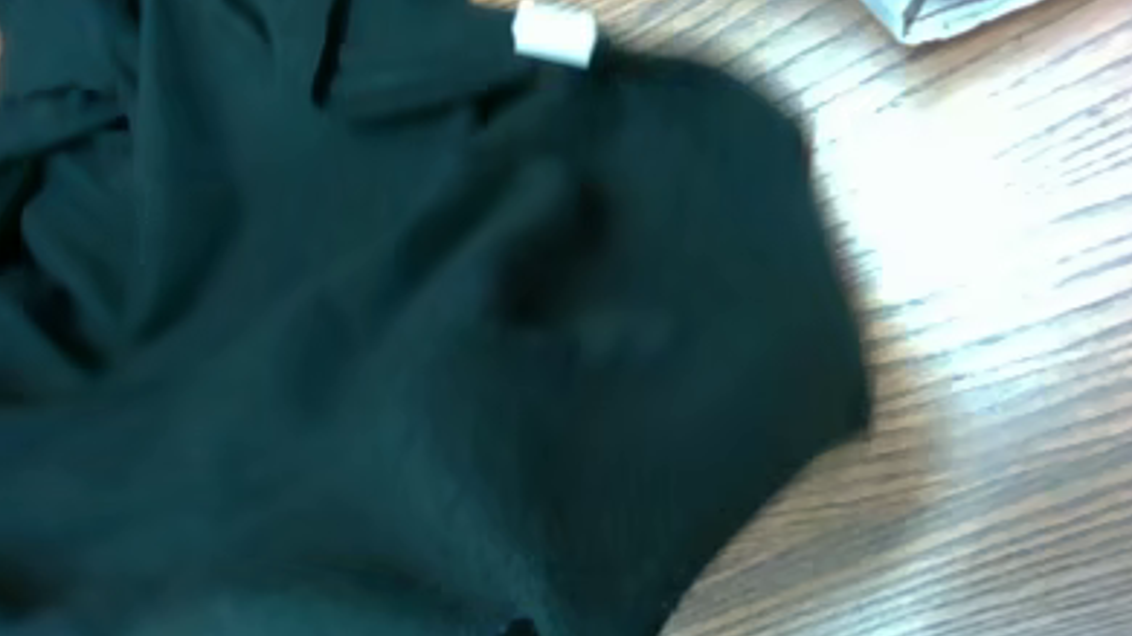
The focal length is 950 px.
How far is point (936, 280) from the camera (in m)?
0.296
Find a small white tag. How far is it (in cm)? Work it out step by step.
Position in the image: (558, 33)
Edges: (516, 24), (595, 42)
Size in the image = sqrt((595 - 516)**2 + (42 - 24)**2) = 81 px
True size ~ 2.9 cm
Depth = focal length * true size / size in the image = 950 * 2.9 / 81 = 34.0 cm
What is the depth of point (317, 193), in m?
0.367
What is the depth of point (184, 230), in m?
0.381
